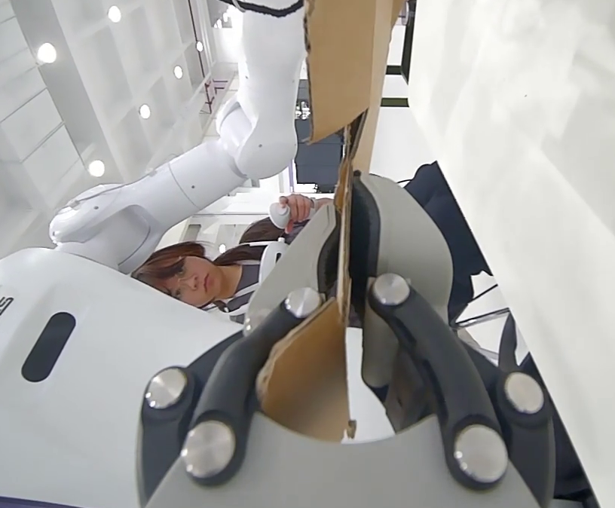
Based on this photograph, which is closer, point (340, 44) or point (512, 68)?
point (340, 44)

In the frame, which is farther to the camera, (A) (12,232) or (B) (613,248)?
(A) (12,232)

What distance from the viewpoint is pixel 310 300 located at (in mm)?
89

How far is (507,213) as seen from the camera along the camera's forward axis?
32.2 centimetres

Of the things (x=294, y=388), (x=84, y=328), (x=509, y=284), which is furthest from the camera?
(x=84, y=328)

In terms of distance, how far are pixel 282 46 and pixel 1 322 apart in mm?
383

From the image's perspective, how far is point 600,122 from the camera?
0.613ft

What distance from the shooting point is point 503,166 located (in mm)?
321

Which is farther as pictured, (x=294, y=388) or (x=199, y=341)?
(x=199, y=341)

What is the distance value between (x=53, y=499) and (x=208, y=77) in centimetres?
716.7

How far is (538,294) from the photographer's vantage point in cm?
28.2

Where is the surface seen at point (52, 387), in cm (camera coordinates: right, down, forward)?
(-23.1, 12.1, 36.3)

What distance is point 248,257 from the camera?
3.539 feet

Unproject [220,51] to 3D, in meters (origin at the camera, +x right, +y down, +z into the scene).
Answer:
(-1.640, -3.657, 6.279)

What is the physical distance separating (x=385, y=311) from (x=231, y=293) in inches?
39.57

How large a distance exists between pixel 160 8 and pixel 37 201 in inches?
145.61

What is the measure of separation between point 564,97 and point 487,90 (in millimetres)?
132

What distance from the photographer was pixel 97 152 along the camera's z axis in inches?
212.12

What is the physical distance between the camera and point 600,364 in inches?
8.40

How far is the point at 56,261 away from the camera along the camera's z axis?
1.471ft

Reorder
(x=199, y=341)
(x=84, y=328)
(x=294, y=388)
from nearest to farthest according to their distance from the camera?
(x=294, y=388), (x=84, y=328), (x=199, y=341)

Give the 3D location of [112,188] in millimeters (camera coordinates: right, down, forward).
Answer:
(-298, -101, 574)

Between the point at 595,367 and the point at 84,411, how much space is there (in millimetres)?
427
